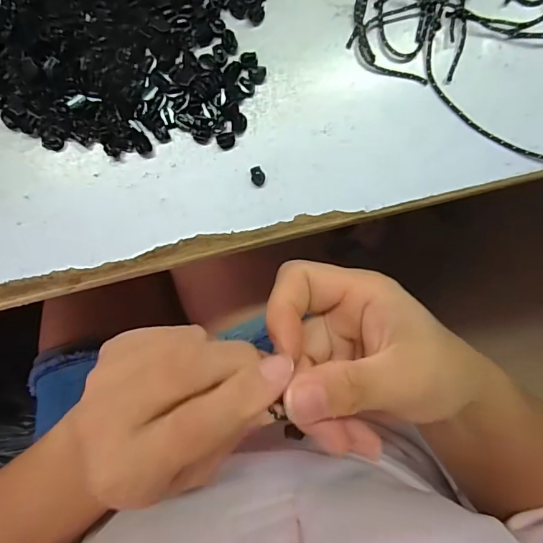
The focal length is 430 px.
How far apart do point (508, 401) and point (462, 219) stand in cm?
101.5

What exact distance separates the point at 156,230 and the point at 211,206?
0.104ft

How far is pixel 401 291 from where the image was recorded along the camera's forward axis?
7.37 inches

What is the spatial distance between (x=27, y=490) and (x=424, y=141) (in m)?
0.270

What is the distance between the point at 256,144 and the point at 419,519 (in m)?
0.206

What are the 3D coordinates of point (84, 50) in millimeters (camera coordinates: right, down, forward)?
(-94, -111, 217)

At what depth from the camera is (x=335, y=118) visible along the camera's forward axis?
232mm

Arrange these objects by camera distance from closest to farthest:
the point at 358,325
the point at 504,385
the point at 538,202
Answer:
the point at 358,325
the point at 504,385
the point at 538,202

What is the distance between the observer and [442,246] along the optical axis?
117.7cm

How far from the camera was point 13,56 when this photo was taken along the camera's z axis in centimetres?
21.6

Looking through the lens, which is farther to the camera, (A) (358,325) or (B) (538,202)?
(B) (538,202)

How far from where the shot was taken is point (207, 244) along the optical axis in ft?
0.764

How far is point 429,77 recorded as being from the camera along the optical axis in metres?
0.231

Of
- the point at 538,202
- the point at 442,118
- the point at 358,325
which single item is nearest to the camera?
the point at 358,325

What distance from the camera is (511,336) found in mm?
1202

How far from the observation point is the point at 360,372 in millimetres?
164

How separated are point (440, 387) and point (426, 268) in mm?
1091

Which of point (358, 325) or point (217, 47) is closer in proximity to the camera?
point (358, 325)

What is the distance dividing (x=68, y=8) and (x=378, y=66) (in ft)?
0.527

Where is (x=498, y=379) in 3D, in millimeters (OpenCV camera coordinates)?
(109, 52, 208)

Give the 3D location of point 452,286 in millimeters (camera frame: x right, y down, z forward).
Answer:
(506, 43, 1204)

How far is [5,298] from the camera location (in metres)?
0.236

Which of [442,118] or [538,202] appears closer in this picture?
[442,118]
